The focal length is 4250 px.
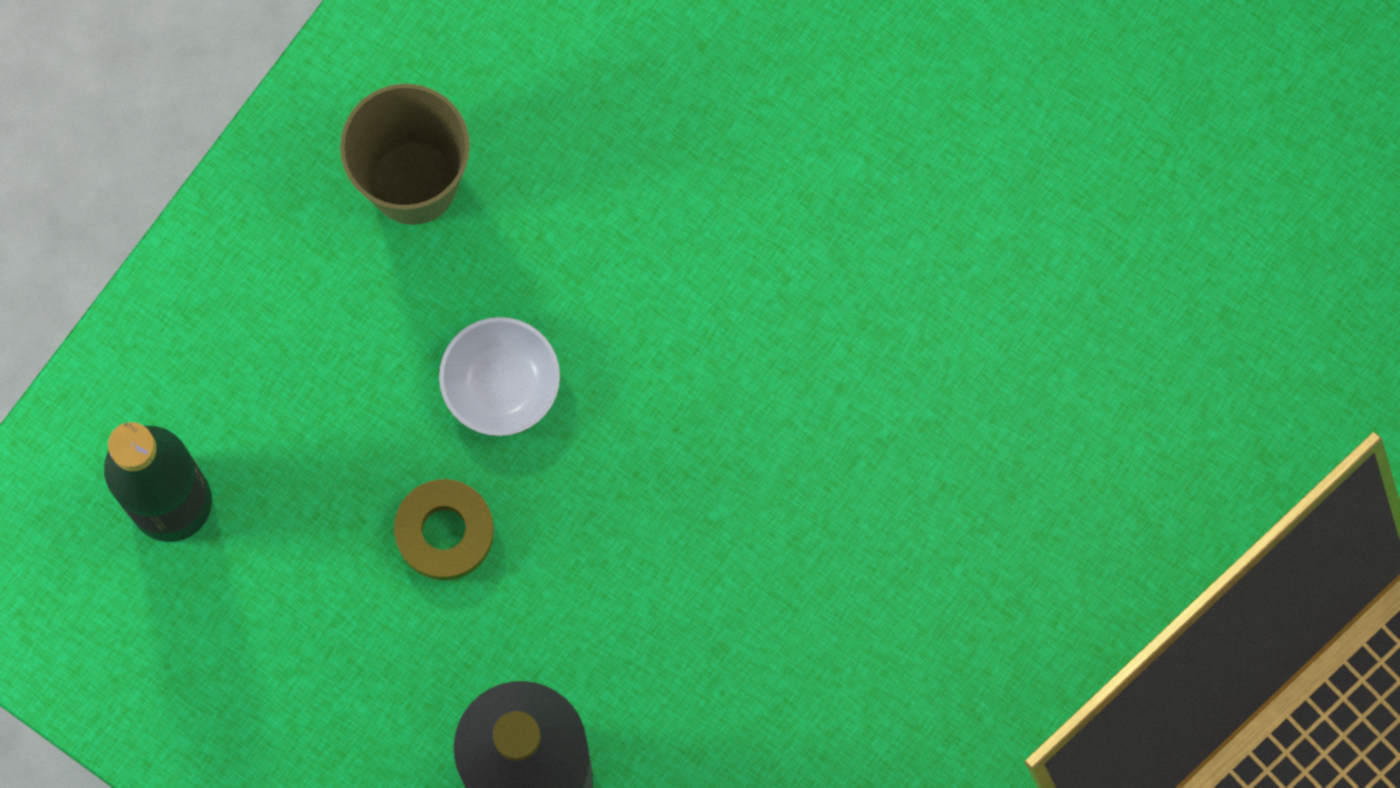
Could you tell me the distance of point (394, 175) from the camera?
309.9cm

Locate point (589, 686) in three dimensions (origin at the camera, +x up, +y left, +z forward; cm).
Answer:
(-20.9, 7.9, 303.4)

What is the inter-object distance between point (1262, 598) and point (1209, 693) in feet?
0.276

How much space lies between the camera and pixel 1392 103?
122.80 inches

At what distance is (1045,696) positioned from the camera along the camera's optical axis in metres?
3.035

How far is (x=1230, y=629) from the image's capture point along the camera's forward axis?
9.515ft

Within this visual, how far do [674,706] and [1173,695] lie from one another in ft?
1.197

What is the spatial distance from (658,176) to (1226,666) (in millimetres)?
552

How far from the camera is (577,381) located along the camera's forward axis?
10.090 feet

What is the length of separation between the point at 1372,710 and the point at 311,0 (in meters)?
1.432

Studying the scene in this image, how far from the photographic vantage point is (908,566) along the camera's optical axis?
3.052 meters

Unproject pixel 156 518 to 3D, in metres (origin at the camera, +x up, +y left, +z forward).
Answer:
(-0.086, 0.377, 2.947)

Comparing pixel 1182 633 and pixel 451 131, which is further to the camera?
pixel 451 131

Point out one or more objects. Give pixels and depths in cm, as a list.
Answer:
- cup (406, 151): 310.2 cm

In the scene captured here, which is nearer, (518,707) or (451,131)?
(518,707)

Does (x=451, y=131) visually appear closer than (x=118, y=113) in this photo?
Yes

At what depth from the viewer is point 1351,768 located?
9.889 feet

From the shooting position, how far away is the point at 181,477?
2909 millimetres
